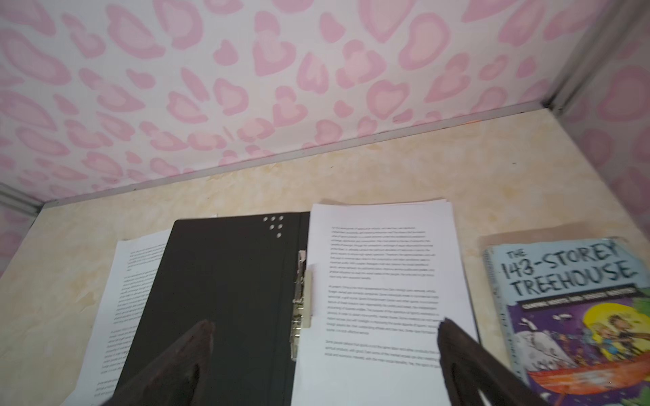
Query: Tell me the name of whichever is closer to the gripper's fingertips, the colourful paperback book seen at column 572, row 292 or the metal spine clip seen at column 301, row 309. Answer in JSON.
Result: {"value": "metal spine clip"}
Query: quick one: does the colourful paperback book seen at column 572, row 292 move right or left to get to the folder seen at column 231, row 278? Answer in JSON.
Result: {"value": "left"}
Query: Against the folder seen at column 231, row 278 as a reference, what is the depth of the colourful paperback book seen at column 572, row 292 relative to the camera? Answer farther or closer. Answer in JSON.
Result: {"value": "closer"}
